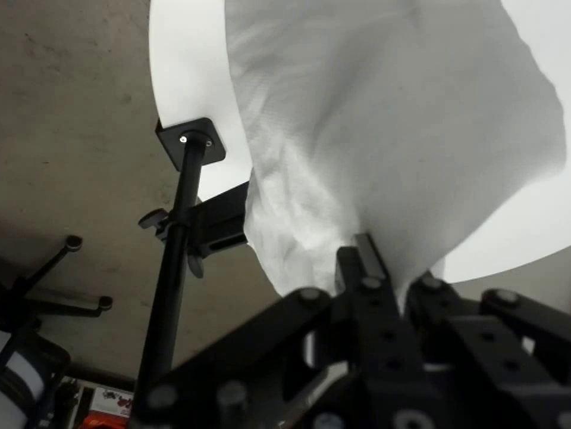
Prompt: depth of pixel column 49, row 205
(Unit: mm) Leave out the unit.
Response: 1748

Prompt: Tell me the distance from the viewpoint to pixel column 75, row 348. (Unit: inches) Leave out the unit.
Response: 97.0

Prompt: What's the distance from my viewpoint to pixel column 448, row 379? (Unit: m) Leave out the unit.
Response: 0.094

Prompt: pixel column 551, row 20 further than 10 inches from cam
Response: yes

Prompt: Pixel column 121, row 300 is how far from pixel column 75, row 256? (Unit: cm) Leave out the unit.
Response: 35.8

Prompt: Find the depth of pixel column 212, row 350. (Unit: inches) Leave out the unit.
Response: 3.9

